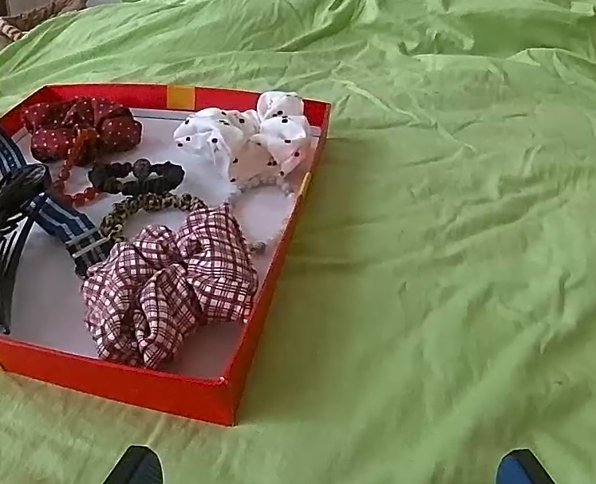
how far is it the surface at (393, 300) to the red tray at (34, 363)
I need it in centimeters. Roughly is fine. If something is missing from the image, reply absent.

17 cm

Point to the white dotted scrunchie. If something is missing from the image, reply absent.

(250, 136)

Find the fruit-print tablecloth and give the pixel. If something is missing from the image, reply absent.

absent

From where the camera is, is the surface at (63, 36) the more distant one compared to the green sheet at (497, 288)? (Y/N)
If something is missing from the image, reply absent.

Y

Where in the image do you see a red dotted scrunchie, and how far from the camera (in centimeters)? If something is missing from the image, reply absent.

(82, 124), 33 cm

